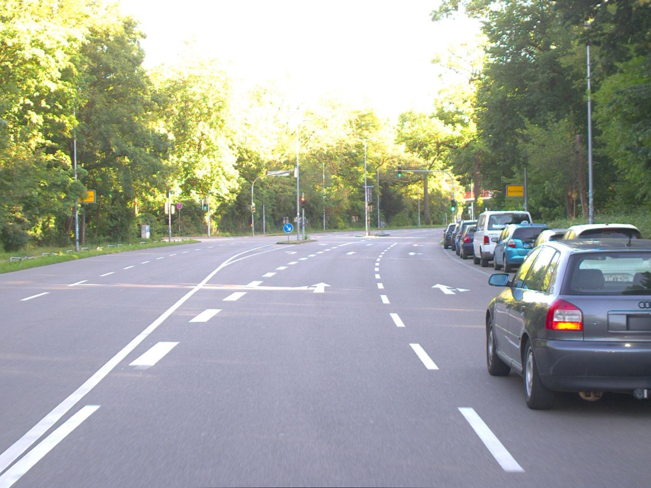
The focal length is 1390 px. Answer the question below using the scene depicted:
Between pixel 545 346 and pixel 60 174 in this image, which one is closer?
pixel 545 346

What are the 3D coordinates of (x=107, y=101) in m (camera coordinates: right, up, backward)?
(-12.40, 8.08, -79.17)

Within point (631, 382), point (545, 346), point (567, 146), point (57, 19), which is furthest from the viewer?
point (57, 19)

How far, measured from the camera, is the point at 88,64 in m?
70.2

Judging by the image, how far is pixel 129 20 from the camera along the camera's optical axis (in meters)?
79.4

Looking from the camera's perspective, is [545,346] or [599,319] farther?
[545,346]

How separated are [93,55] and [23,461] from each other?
208ft

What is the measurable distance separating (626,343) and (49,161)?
61.3m

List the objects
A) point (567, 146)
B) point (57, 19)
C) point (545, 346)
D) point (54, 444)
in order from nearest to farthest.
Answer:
1. point (54, 444)
2. point (545, 346)
3. point (567, 146)
4. point (57, 19)

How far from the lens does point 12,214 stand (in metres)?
58.9

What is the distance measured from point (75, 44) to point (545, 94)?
23848mm

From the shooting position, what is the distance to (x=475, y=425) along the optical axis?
10.5m

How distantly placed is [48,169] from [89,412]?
59921mm

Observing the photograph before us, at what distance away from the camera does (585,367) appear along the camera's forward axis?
10.1 meters

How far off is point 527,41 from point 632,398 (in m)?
63.3

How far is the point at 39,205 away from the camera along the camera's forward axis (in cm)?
6796

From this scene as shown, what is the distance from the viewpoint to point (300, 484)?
806 centimetres

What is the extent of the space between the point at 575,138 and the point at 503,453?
59514mm

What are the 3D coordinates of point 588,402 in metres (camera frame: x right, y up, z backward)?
(1.93, -1.16, -10.29)

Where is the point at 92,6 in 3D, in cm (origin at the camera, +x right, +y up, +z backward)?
(-1331, 1348, -7937)

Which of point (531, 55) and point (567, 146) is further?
point (531, 55)

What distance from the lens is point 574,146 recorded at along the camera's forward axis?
195ft

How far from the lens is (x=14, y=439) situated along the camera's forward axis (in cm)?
953
